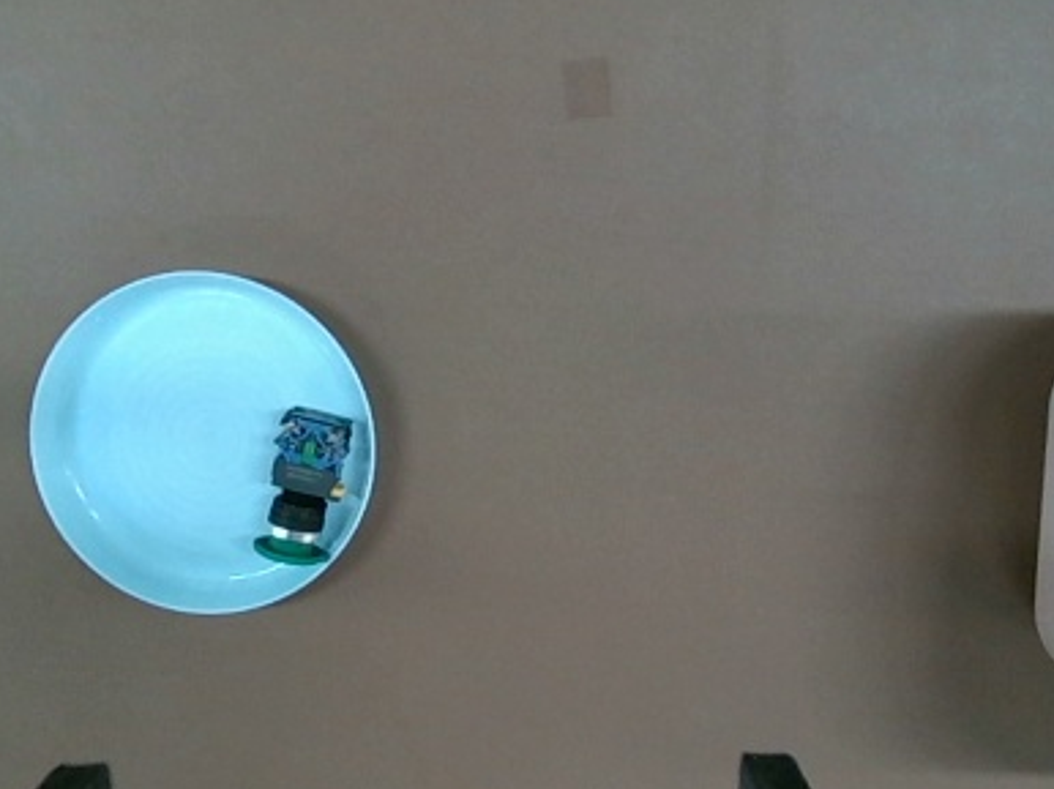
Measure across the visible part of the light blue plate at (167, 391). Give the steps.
True size ≈ 18.2 cm
Edge pixels: (202, 274), (202, 612)
Size in the image = 612 - 274 = 338 px
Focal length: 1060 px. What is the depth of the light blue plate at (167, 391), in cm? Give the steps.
Distance = focal length · true size / size in the image = 1060 · 18.2 / 338 = 57.1 cm
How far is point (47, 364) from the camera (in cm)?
54.8
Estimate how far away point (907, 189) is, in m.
0.54
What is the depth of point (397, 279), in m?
0.56
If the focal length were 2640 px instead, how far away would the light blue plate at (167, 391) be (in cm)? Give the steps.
Distance = focal length · true size / size in the image = 2640 · 18.2 / 338 = 142.2 cm
